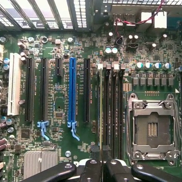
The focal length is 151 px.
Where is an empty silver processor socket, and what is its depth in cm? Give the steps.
Pixel: (154, 127)
Opposite edges: (152, 159), (153, 100)
Apparent span = √((153 - 152)² + (159 - 100)²) = 59 px
Actual span ≈ 8.4 cm
Distance = focal length · actual span / apparent span = 151 · 8.4 / 59 = 21.5 cm
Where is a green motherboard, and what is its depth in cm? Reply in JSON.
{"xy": [86, 48], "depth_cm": 22.3}
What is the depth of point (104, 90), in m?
0.22
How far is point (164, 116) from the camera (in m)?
0.22
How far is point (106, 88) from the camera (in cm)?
21.9
